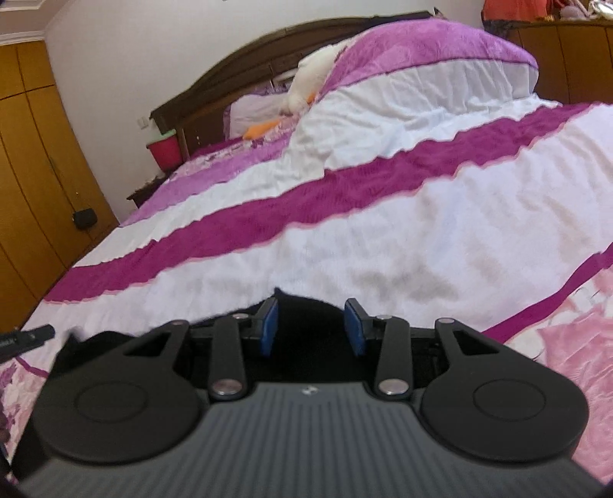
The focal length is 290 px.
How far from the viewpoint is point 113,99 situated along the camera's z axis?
171.7 cm

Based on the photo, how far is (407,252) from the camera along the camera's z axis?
9.18 inches

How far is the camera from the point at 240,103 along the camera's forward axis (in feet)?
5.408

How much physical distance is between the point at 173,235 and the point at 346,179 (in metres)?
0.373

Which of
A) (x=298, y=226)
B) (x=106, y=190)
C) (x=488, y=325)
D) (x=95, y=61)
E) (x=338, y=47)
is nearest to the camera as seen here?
(x=488, y=325)

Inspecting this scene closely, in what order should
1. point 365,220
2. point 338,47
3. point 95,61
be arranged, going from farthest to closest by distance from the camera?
point 95,61
point 338,47
point 365,220

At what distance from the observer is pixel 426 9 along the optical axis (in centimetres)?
139.7

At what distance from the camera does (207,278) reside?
324 mm

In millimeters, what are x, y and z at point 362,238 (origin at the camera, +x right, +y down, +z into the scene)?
(50, 2, 276)

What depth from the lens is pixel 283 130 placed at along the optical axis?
1128mm

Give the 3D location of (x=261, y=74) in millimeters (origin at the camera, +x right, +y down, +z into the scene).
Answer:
(-326, -1080, 1660)

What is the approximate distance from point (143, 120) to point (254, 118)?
1035mm

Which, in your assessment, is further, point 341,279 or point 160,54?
point 160,54

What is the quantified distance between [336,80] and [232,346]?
0.993 m

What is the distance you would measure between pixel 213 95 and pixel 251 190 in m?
1.540

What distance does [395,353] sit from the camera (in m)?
0.071

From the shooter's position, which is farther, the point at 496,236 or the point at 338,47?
the point at 338,47

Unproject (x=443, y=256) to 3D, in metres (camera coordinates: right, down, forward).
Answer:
(0.106, 0.016, 0.211)

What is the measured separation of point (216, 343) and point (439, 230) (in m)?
0.218

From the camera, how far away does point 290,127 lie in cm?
113.0

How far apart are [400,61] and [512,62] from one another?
0.328m

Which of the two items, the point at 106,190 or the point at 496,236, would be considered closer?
the point at 496,236

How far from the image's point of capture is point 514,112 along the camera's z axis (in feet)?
1.553
